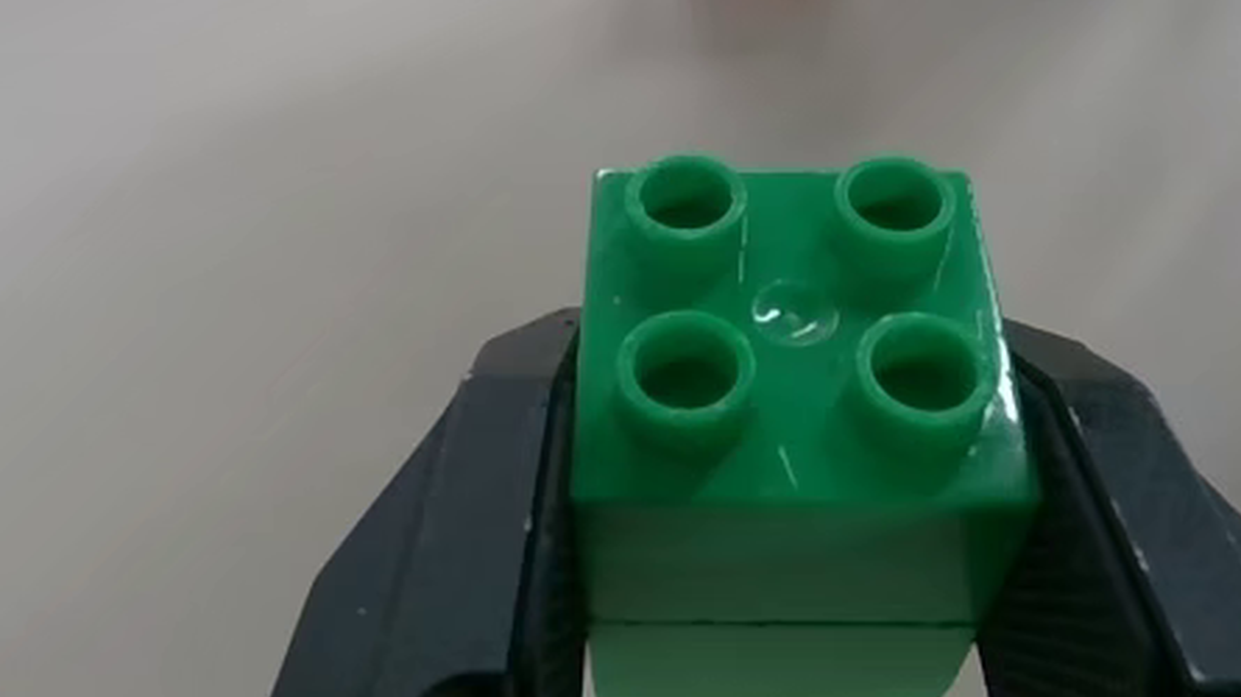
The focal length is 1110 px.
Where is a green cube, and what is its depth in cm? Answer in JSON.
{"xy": [773, 400], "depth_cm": 7.7}
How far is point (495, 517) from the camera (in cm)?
6.6
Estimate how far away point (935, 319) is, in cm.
7.5
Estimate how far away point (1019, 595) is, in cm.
7.8
